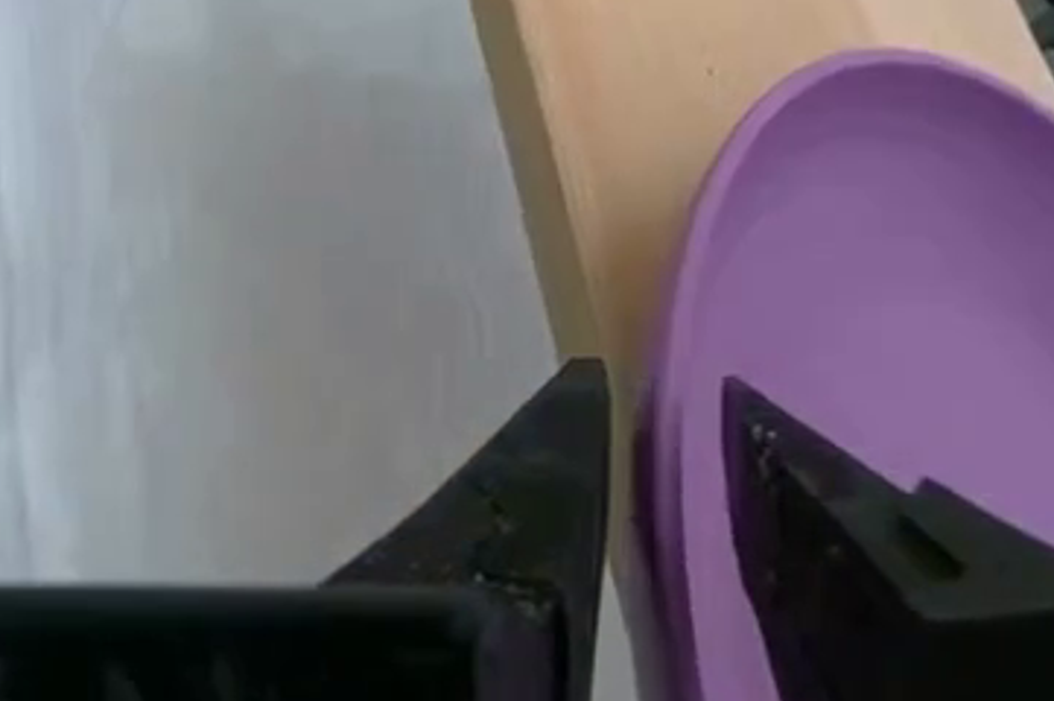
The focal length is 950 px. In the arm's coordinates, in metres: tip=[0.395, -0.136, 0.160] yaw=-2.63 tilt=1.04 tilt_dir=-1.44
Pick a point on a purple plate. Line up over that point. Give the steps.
Purple plate: at (941, 284)
Where the gripper would land: (647, 388)
Gap right in the image ≈ 0.085 m
Gap up in the image ≈ 0.046 m
Image right, in the arm's axes = (cos(yaw), sin(yaw)) = (cos(-2.63), sin(-2.63)) = (-0.872, -0.490)
Image up, in the arm's axes = (-sin(yaw), cos(yaw)) = (0.490, -0.872)
Move = gap right * image right + gap up * image up = 0.085 * (-0.872, -0.490) + 0.046 * (0.490, -0.872) = (-0.052, -0.082) m
Goal = tip + move = (0.395, -0.136) + (-0.052, -0.082) = (0.343, -0.218) m
Distance to move = sqrt((-0.052)^2 + (-0.082)^2) = 0.097 m
Already lined up (within 0.02 m)? 0.097 >= 0.02, so no
